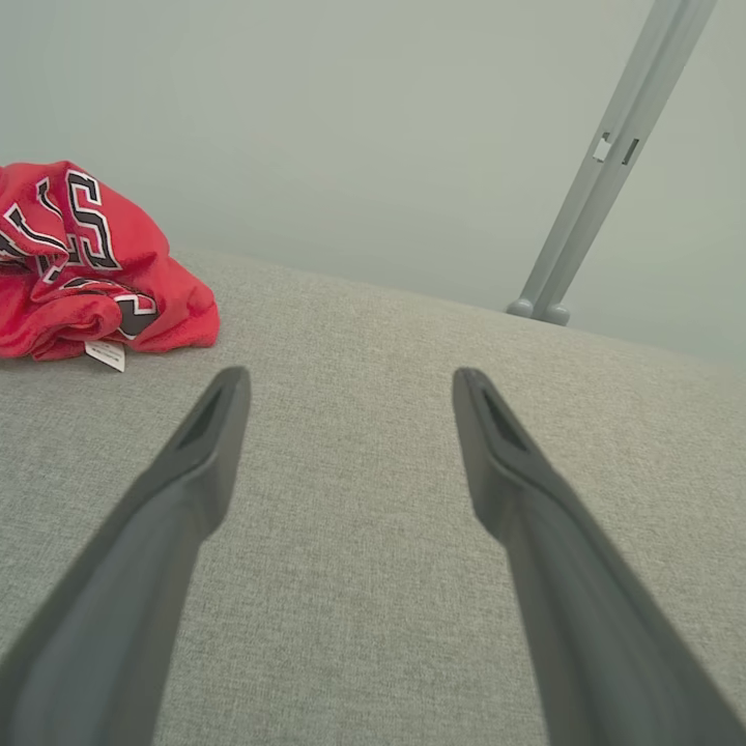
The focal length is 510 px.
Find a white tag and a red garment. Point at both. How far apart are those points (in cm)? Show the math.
White tag: at (108, 350), depth: about 29.3 cm
Red garment: at (33, 255), depth: about 27.3 cm
Difference in the image plane: about 6.1 cm
Depth difference = 29.3 - 27.3 = 2.0 cm
Total distance = sqrt(difference in the image plane^2 + depth difference^2) = sqrt(6.1^2 + 2.0^2) = 6.4 cm
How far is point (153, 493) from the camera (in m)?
0.08
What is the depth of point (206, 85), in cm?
60.6
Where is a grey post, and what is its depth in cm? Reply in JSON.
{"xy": [623, 136], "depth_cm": 61.6}
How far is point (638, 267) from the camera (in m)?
0.72
